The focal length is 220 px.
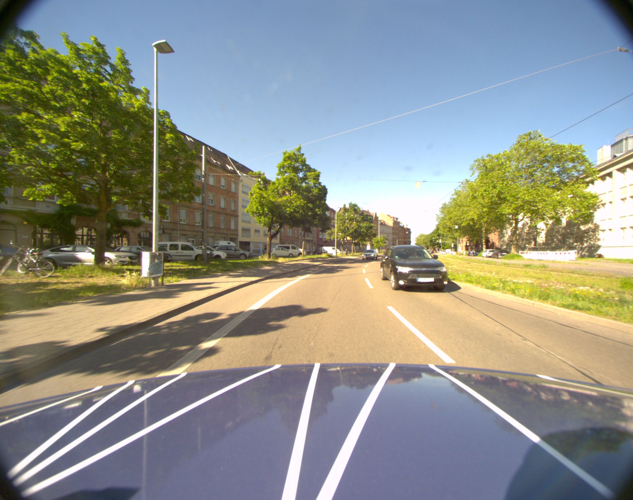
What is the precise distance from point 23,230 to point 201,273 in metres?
18.8

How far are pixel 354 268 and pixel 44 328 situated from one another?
16572mm

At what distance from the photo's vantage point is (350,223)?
145ft

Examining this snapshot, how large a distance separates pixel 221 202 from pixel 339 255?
2207cm

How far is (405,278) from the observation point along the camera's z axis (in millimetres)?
7967

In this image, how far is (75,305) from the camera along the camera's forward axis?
5865mm

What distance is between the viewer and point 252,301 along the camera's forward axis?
283 inches

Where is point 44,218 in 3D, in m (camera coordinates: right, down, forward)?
(-23.74, -2.99, 19.32)

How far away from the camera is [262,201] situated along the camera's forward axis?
63.4 feet

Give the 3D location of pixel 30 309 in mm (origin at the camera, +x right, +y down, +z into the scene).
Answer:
(-6644, 1330, 5145)

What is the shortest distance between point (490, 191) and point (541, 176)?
1264 centimetres

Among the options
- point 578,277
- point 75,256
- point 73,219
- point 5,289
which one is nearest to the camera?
point 5,289

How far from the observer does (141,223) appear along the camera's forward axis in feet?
85.5

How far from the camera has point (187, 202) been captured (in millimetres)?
14191

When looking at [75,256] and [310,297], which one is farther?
[75,256]

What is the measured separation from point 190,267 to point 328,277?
369 inches

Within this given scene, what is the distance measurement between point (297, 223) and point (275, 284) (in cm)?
1459

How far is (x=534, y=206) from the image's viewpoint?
3065 cm

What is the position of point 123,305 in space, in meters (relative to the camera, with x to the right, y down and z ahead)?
(-5.24, 1.43, 6.01)

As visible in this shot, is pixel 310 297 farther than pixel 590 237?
No

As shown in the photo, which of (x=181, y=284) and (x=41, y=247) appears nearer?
(x=181, y=284)

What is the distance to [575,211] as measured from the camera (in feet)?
85.9

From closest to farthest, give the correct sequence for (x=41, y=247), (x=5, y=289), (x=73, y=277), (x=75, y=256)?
1. (x=5, y=289)
2. (x=73, y=277)
3. (x=75, y=256)
4. (x=41, y=247)
